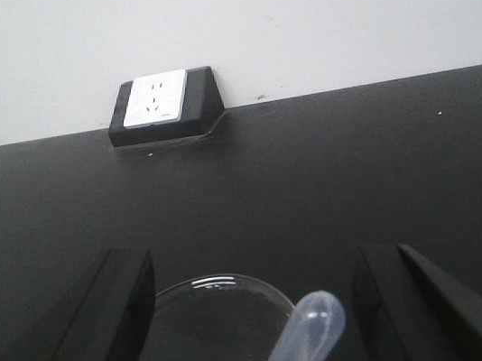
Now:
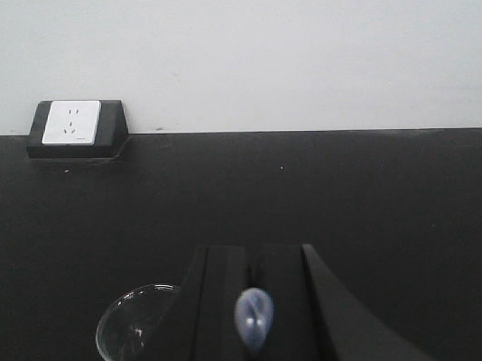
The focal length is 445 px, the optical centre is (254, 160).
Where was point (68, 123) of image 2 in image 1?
[151, 99]
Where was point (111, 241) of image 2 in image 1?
[193, 231]
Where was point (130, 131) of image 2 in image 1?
[226, 104]
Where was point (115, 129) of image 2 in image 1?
[204, 99]
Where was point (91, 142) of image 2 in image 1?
[177, 117]
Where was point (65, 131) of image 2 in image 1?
[148, 109]
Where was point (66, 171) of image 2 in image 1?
[150, 154]
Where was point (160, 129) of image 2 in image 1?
[262, 97]
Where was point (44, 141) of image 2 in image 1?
[126, 123]
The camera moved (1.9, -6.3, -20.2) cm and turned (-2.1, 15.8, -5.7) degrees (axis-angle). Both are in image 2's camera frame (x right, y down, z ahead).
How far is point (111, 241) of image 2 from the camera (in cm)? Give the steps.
Match in image 1: (193, 231)
Lens distortion: small
Corrected for the turn = (193, 231) rotated by (2.1, -15.8, 5.7) degrees = (54, 206)
Disparity in x = 54 − 111 = -57 px
Pixels from centre = 54 − 254 = -200 px
Depth = (focal length × move right − pixels from centre × move ahead) / disparity = (445 × 1.9 − (-200) × (-20.2)) / (-57) = (845.5 − 4040) / (-57) = -3194.5 / (-57) = 56.0 cm
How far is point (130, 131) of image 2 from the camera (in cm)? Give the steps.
Match in image 1: (226, 104)
Lens distortion: small
Corrected for the turn = (226, 104) rotated by (2.1, -15.8, 5.7) degrees = (104, 75)
Disparity in y = 75 − 131 = -56 px
Pixels from centre = 75 − 160 = -85 px
Depth = (focal length × move down − pixels from centre × move ahead) / disparity = (445 × (-6.3) − (-85) × (-20.2)) / (-56) = (-2803.5 − 1717) / (-56) = -4520.5 / (-56) = 80.7 cm
